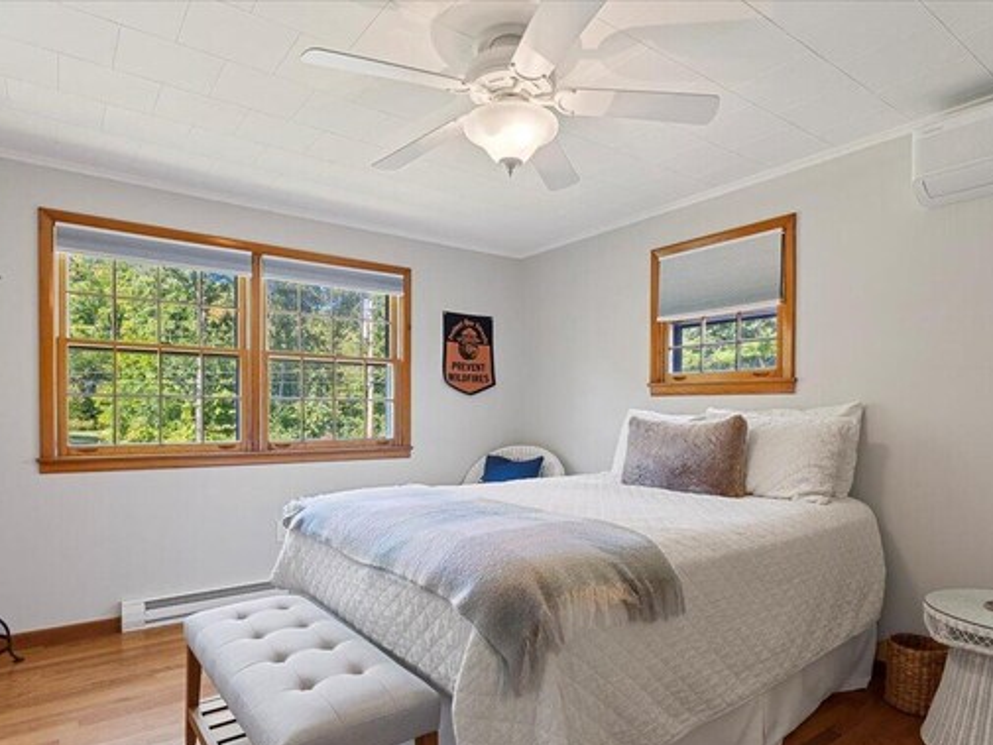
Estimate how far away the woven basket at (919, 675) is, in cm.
236.1
